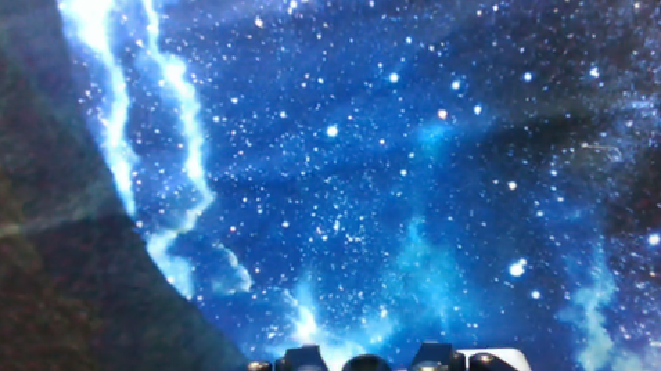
Q1. Is point (x=632, y=295) out past 7 inches from the camera? Write 1 for yes and 0 for no.
A1. 1

Q2. Let me know the depth of point (x=611, y=110). In inches, please. Round it. Just the number.
A2. 11

Q3. If I'm looking through this camera, how far away is point (x=169, y=74)? In inches, please. Round it. Just the number.
A3. 11

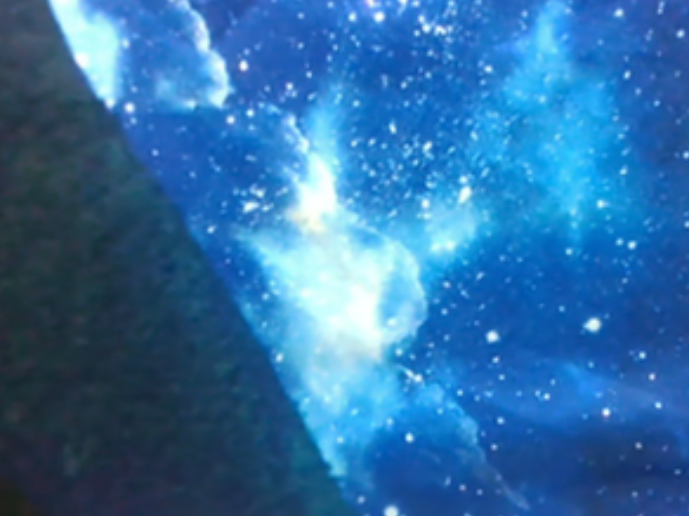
Q4. Is point (x=180, y=5) out past 20 inches from the camera? Write 1 for yes and 0 for no.
A4. 0

Q5. Let me know the depth of point (x=418, y=215). In inches, please. Round it. Just the number.
A5. 12

Q6. If I'm looking through this camera, how far away is point (x=121, y=175)? In inches, please. Round it. Just the number.
A6. 12

